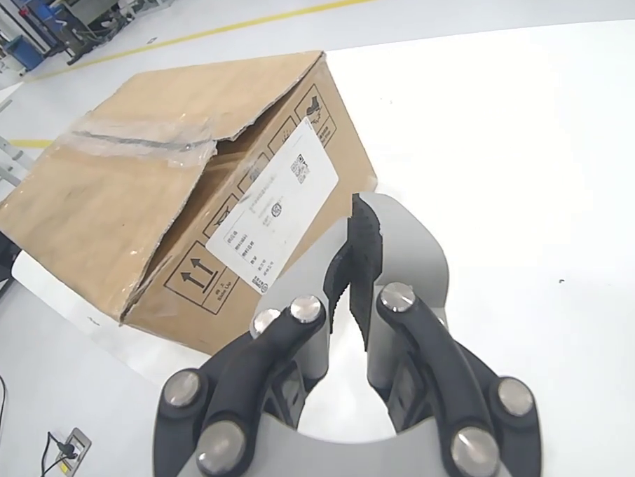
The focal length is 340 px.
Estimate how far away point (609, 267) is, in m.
0.258
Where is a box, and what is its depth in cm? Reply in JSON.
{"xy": [161, 182], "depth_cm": 23.0}
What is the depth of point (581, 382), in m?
0.225
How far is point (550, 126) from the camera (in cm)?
35.4
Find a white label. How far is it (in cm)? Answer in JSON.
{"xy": [254, 241], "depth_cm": 25.2}
